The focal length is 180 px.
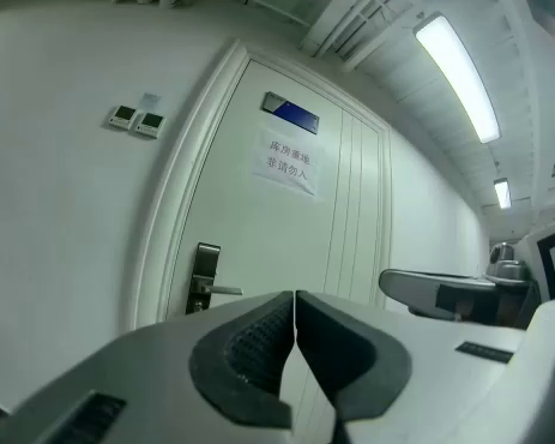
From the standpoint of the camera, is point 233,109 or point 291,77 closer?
point 233,109

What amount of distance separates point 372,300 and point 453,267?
1403mm

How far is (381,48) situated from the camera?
0.807 meters

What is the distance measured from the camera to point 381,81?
1053 mm

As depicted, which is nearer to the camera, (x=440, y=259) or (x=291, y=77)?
(x=291, y=77)

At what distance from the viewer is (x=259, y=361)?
7.5 cm

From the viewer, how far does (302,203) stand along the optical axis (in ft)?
2.366

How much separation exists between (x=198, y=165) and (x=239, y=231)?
0.264 meters

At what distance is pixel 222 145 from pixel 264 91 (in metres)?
0.344

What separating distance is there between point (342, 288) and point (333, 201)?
0.397 meters

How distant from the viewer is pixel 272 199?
2.199 feet

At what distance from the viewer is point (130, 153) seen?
1.569ft

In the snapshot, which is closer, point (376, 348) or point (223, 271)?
point (376, 348)

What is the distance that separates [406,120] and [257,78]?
1359mm

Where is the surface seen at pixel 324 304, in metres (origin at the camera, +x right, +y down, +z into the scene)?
(0.024, 0.043, 0.089)

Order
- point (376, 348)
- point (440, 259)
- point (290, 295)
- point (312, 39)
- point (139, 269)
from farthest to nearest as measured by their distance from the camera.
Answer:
point (440, 259), point (312, 39), point (139, 269), point (290, 295), point (376, 348)

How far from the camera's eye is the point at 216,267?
56.8cm

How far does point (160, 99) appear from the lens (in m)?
0.515

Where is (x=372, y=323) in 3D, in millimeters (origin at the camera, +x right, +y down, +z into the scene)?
(39, 44, 66)

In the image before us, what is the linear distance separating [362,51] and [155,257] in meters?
1.357

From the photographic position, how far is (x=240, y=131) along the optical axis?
63.9 cm

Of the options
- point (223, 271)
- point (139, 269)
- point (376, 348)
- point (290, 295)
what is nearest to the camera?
point (376, 348)

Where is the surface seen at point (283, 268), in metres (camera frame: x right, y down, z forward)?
(0.021, 0.172, 0.667)
